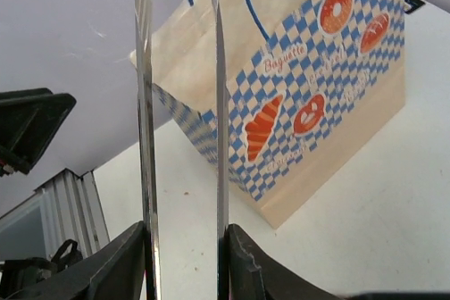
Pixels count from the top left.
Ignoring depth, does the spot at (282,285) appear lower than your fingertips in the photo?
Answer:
Yes.
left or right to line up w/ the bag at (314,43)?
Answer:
The lateral correction needed for the bag is to the right.
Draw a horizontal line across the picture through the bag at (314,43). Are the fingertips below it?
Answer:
Yes.
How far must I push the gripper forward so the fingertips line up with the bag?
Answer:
Projected onto the approach axis, the distance from the fingertips to the bag comes to 25.4 centimeters.
